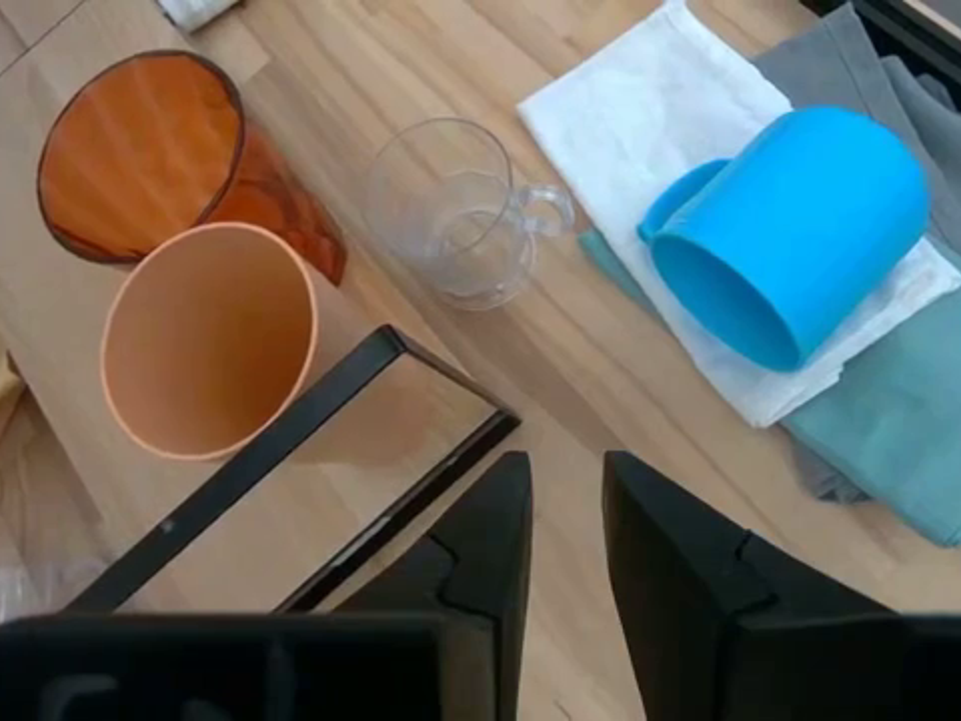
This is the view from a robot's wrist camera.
**In a horizontally flipped copy of this image, which side of the blue mug would the plain orange cup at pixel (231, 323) be on, left or right?**
right

**If the gripper drifted off the plain orange cup and ended up over the blue mug, which way did it drift, left or right?**
right

